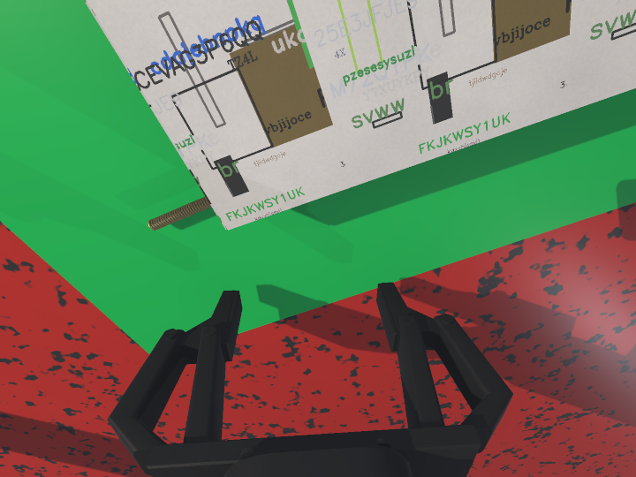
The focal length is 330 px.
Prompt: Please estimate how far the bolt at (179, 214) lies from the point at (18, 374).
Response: 16.3 cm.

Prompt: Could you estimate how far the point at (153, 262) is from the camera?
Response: 15.6 cm.

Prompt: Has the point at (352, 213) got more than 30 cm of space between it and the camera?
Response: No.

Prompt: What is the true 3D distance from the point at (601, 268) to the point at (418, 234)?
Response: 10.5 cm.

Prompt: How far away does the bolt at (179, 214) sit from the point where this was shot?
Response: 13.3 cm.

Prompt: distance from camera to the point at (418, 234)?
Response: 15.5 cm.

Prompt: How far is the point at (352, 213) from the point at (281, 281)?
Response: 5.1 cm.

